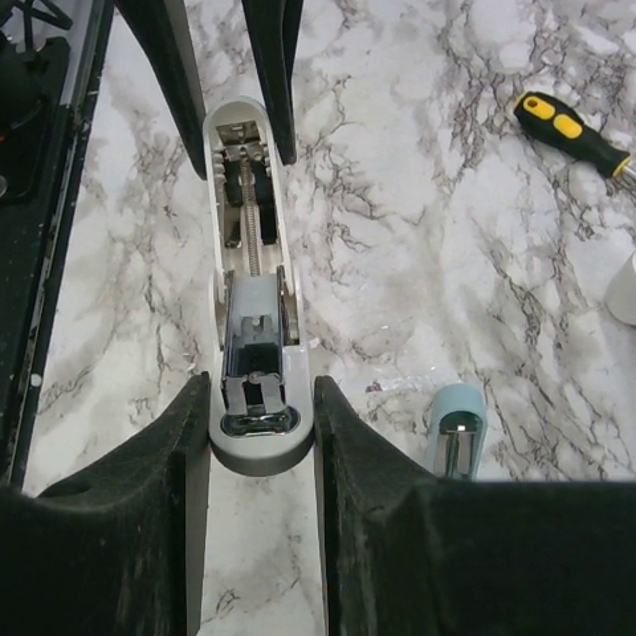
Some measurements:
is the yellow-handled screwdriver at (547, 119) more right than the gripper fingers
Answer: yep
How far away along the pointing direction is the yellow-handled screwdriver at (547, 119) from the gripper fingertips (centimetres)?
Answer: 24.6 cm
